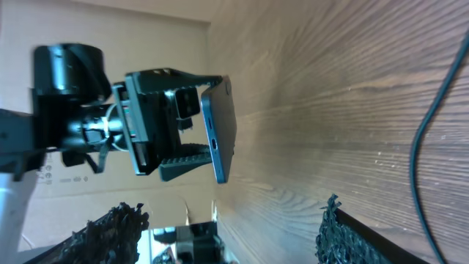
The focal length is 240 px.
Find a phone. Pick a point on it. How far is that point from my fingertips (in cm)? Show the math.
Where the fingertips would meet: at (231, 218), depth ≈ 9.5 cm
Phone: at (214, 116), depth ≈ 17.3 cm
Ahead = object depth - fingertip depth = 17.3 - 9.5 = 7.8 cm
Right of the fingertips ≈ -1.3 cm
Down from the fingertips ≈ -4.5 cm
Total distance = sqrt(ahead^2 + right^2 + down^2) = sqrt(7.8^2 + (-1.3)^2 + (-4.5)^2) = 9.1 cm
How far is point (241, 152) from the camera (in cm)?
66.6
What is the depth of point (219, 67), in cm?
83.1
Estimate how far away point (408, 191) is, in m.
0.24
